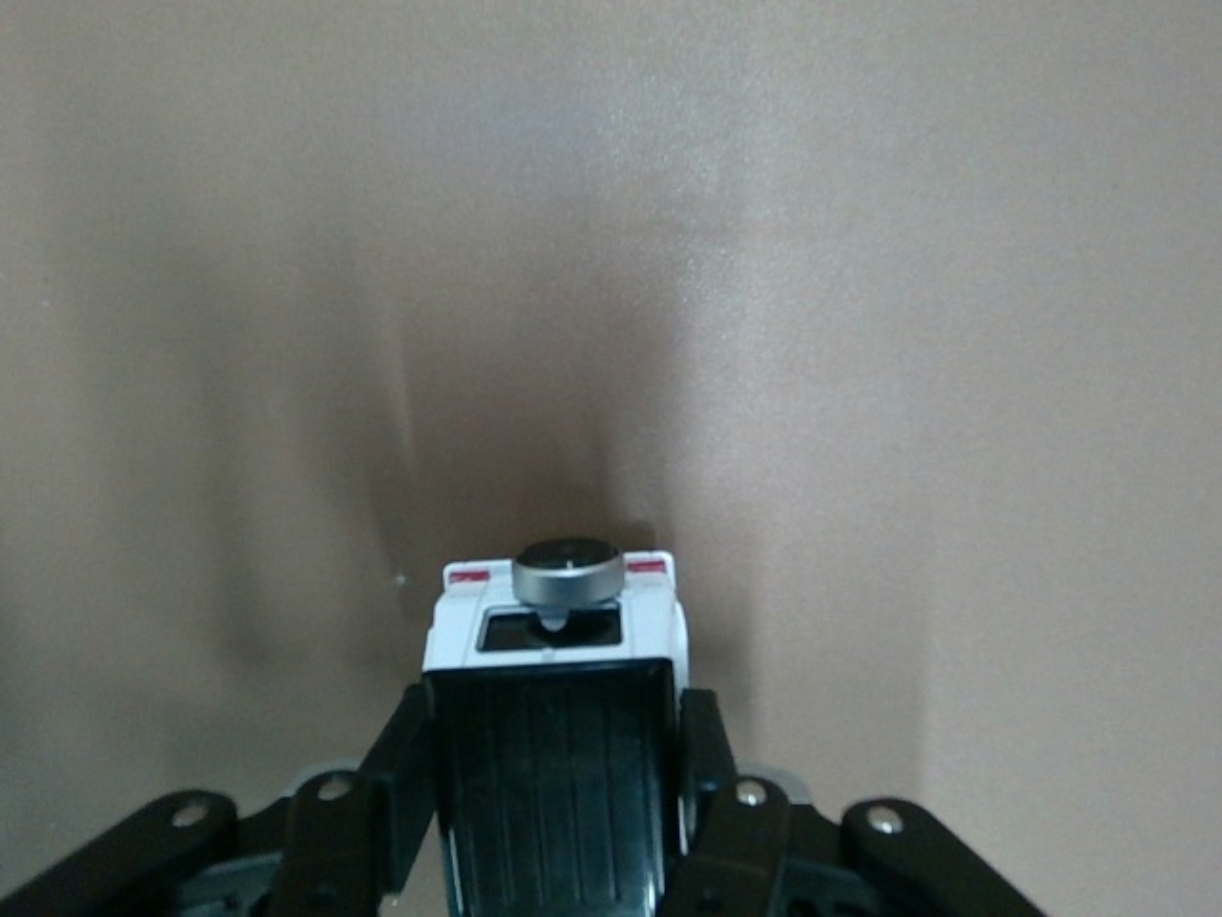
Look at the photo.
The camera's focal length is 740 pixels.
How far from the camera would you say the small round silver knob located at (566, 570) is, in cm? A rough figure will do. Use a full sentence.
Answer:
The camera is separated from the small round silver knob located at (566, 570) by 14 cm.
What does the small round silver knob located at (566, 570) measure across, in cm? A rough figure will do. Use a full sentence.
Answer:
From the image, the width of the small round silver knob located at (566, 570) is estimated at 2 cm.
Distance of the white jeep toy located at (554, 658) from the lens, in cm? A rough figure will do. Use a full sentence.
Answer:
The depth of the white jeep toy located at (554, 658) is 14 cm.
